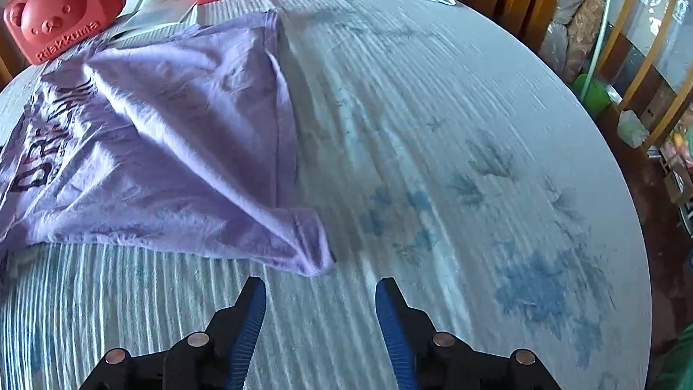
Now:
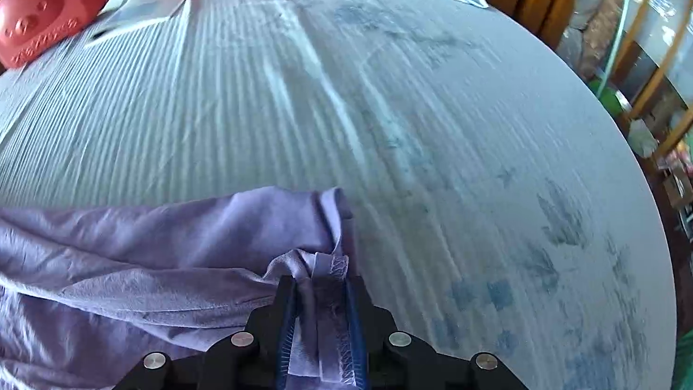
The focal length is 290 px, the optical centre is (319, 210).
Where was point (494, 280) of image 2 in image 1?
[413, 191]
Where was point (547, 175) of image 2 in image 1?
[479, 126]
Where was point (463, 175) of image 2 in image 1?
[395, 122]
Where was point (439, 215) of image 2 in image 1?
[369, 146]
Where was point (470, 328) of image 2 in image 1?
[391, 222]
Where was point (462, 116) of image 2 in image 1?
[402, 85]
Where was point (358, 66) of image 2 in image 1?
[322, 54]
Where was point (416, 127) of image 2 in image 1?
[361, 92]
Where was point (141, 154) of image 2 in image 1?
hidden
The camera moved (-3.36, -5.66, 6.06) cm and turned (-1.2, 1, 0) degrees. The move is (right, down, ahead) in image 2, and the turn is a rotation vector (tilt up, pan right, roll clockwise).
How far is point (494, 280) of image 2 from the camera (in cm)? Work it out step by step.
Same point in image 1: (413, 191)
Lens distortion: too large to triangulate
Estimated depth ≈ 13.7 cm
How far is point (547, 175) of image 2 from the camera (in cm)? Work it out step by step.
Same point in image 1: (479, 126)
Lens distortion: too large to triangulate
Estimated depth ≈ 17.4 cm
